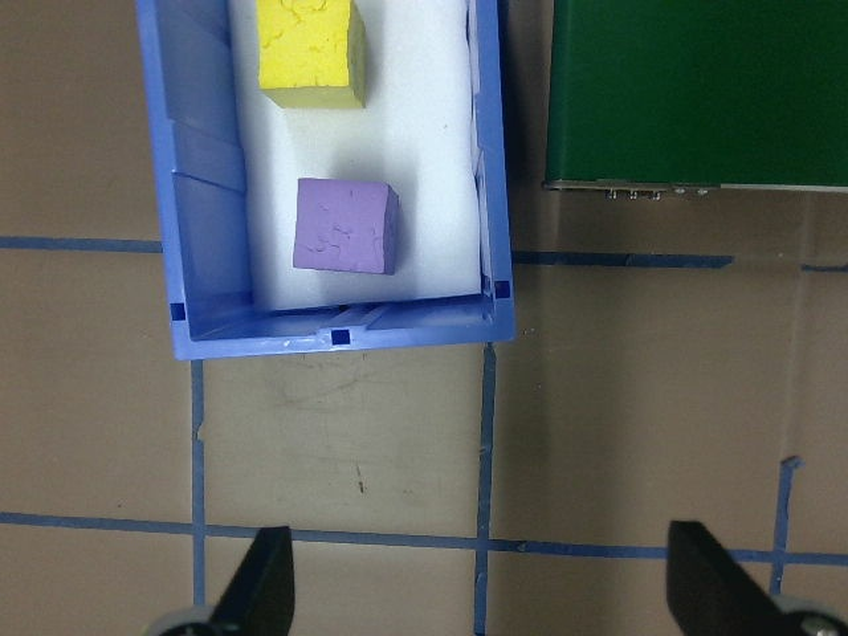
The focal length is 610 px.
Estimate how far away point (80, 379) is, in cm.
51.6
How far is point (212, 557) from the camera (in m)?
0.526
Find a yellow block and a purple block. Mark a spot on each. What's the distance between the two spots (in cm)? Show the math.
Yellow block: pixel (312, 52), depth ≈ 38.2 cm
Purple block: pixel (346, 224), depth ≈ 39.2 cm
Gap in the image plane ≈ 10.8 cm
Depth gap = 39.2 − 38.2 = 1.0 cm
Distance = √(gap in the image plane² + depth gap²) = √(10.8² + 1.0²) = 10.8 cm
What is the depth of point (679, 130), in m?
0.395
